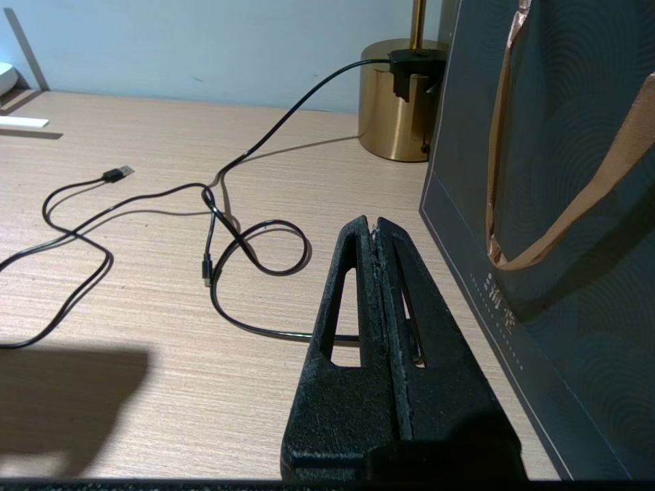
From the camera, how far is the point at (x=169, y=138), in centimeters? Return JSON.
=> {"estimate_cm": 55.7}
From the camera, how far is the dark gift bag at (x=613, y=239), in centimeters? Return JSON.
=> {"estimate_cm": 20.2}
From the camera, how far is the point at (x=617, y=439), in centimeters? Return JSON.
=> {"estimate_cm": 21.8}
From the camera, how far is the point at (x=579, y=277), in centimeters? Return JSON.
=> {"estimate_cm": 23.0}
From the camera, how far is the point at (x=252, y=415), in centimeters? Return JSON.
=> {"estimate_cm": 29.2}
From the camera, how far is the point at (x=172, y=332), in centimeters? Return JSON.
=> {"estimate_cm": 34.3}
